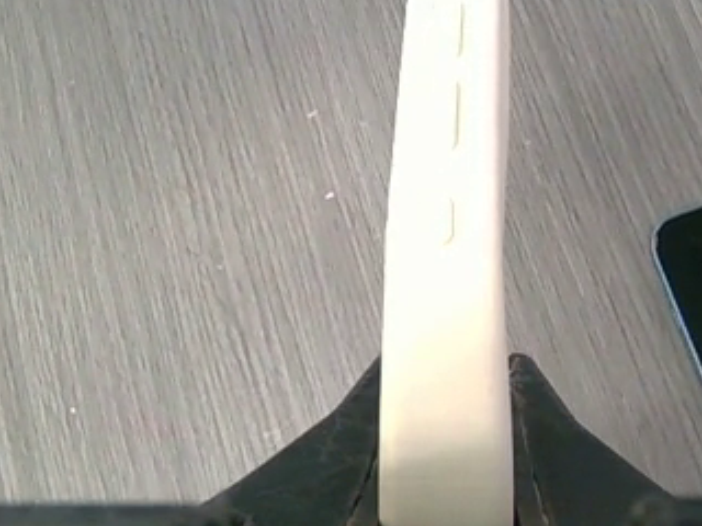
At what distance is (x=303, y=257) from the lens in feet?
1.081

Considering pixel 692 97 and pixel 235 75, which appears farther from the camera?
pixel 235 75

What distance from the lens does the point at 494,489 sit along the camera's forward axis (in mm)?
77

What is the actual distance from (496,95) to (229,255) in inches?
9.78

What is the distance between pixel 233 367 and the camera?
0.325 m

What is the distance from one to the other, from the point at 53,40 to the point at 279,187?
0.393 ft

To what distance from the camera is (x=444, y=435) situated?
0.078 m

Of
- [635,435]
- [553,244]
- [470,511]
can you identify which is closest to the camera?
[470,511]

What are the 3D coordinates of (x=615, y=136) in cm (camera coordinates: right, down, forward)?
(9.9, -4.8, 31.4)

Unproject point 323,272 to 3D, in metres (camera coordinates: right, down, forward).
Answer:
(-0.009, 0.004, 0.326)

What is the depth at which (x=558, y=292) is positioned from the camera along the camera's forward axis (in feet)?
1.002

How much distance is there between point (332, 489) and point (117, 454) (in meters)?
0.260

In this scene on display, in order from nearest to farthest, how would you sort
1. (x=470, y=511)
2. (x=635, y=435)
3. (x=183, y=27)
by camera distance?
1. (x=470, y=511)
2. (x=635, y=435)
3. (x=183, y=27)

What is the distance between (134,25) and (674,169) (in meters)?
0.226

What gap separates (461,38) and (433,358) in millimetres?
40

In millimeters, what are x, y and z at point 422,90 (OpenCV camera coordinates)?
(8, -19, 96)

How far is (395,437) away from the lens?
0.262ft

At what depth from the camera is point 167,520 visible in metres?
0.036

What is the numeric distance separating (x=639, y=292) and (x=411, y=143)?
9.05 inches

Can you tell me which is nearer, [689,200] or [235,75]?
[689,200]

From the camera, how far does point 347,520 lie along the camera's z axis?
76mm

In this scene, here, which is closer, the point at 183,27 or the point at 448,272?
the point at 448,272

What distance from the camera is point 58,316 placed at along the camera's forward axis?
345 millimetres
